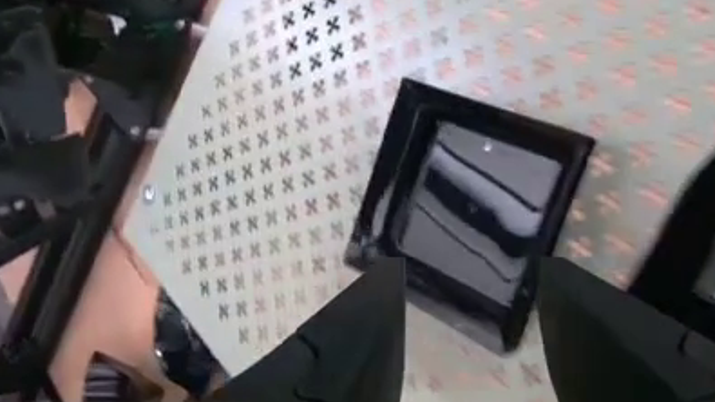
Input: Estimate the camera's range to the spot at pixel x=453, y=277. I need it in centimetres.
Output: 17.1 centimeters
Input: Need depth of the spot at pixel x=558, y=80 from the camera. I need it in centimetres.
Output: 16.9 centimeters
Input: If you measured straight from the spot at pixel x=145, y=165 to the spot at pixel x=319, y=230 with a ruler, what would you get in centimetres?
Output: 39.8 centimeters
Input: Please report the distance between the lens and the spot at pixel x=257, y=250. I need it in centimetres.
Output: 24.9 centimeters
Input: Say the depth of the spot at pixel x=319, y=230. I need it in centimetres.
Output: 22.8 centimeters
